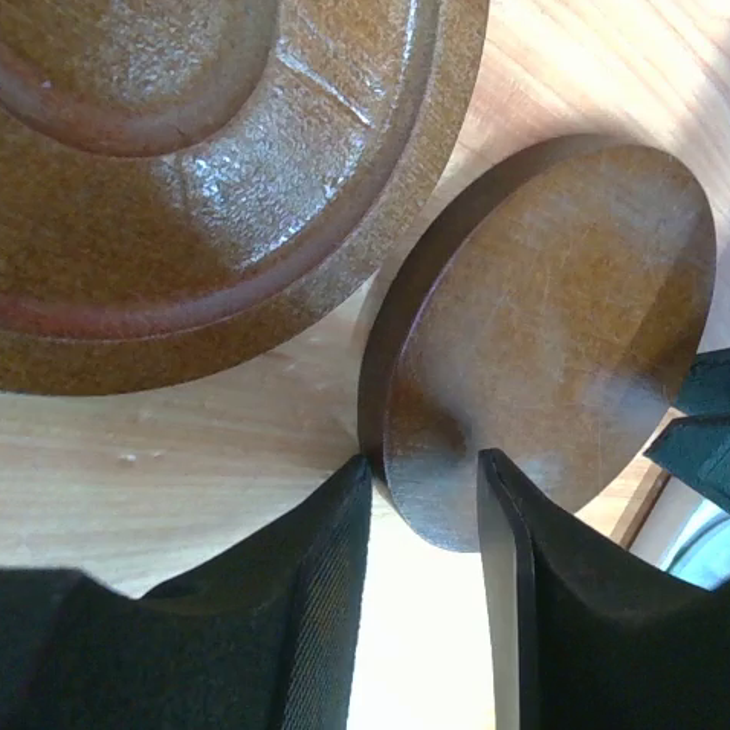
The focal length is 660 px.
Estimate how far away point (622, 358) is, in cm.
17.1
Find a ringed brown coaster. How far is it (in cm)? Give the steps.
Pixel: (538, 329)
Edge pixels: (403, 517), (668, 156)
Apparent size = sqrt((668 - 403)**2 + (517 - 156)**2) = 448 px
Physical size ~ 10.1 cm
Distance = focal length * physical size / apparent size = 660 * 10.1 / 448 = 14.9 cm
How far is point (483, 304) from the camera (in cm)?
13.5
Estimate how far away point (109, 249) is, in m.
0.091
